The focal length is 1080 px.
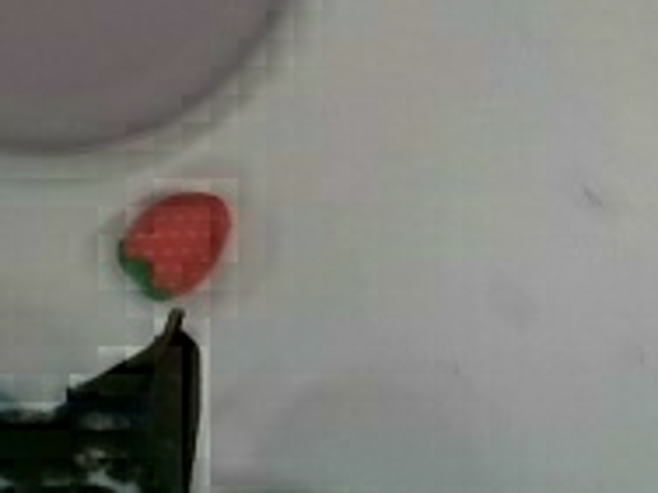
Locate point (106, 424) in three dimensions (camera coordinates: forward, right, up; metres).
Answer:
(0.122, -0.025, -0.020)

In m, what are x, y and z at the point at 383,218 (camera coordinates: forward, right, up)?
(0.522, 0.026, 0.014)

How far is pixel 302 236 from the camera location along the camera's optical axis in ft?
1.70

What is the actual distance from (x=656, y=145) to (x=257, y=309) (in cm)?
20.3

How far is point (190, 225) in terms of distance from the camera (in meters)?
0.49

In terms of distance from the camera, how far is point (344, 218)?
0.52m

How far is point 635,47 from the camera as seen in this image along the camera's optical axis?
513 mm

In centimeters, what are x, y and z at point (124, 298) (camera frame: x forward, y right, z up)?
(52.1, -9.9, -2.6)

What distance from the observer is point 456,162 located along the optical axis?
20.44 inches

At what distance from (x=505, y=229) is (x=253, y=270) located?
0.12m

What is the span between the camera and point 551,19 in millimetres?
511

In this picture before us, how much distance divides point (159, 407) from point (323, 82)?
1.304 feet

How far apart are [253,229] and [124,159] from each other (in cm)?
7.0

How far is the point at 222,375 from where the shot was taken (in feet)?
1.72

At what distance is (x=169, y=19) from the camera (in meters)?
0.50

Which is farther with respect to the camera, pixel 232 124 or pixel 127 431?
pixel 232 124

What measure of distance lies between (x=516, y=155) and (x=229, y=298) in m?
0.15

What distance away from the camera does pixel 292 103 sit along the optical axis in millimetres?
512

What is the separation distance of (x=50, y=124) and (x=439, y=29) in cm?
19.0

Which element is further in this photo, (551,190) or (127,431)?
(551,190)
